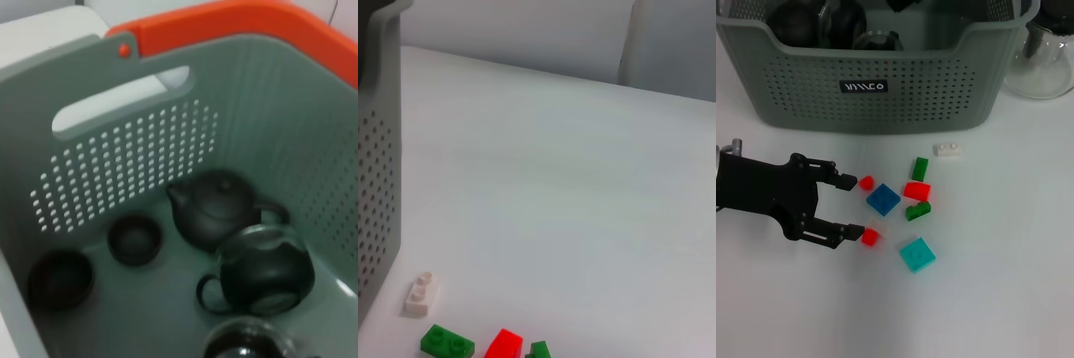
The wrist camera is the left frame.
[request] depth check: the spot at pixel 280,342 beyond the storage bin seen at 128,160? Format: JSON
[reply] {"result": false}
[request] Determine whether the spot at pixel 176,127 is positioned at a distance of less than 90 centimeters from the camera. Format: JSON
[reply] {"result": true}
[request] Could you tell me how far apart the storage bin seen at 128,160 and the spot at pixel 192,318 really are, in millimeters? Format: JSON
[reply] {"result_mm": 143}
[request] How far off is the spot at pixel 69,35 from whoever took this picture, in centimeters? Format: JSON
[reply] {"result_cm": 58.9}
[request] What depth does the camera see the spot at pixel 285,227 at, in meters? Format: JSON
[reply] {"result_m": 0.362}
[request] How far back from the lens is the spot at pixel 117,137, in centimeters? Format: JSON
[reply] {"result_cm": 34.8}
